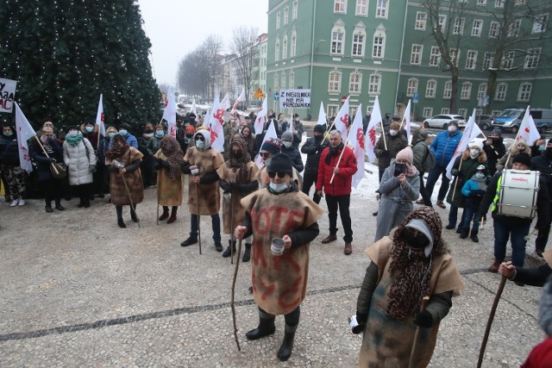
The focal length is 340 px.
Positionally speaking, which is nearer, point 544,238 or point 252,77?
point 544,238

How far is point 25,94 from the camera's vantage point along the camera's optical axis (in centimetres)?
771

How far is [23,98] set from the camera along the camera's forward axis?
25.3 feet

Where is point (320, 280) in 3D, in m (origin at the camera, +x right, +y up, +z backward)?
(0.63, -1.36, -4.76)

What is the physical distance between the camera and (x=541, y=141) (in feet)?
25.3

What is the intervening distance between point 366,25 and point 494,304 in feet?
127

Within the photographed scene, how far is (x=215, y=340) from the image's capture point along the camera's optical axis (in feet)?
11.5

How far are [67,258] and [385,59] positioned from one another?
38362 mm

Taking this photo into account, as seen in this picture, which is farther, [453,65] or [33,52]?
[453,65]

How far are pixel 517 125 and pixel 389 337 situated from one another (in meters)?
32.6

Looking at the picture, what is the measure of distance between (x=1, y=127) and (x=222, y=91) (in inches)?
2951

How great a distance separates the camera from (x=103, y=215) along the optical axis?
7207 mm

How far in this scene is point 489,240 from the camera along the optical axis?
6398mm

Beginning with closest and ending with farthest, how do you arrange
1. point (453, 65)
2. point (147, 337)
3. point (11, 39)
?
point (147, 337)
point (11, 39)
point (453, 65)

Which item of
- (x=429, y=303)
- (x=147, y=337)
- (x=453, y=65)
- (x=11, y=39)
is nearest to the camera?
(x=429, y=303)

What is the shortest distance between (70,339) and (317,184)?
4.11m

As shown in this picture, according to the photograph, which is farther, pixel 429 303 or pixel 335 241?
pixel 335 241

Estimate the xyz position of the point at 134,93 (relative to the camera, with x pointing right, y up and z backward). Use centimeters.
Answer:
(-371, 238, -889)

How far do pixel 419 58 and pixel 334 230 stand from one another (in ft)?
133

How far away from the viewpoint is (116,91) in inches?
340

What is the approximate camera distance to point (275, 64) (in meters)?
45.1

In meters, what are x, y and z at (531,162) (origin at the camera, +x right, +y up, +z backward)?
(4.62, 0.39, -6.11)

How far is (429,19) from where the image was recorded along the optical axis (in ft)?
115
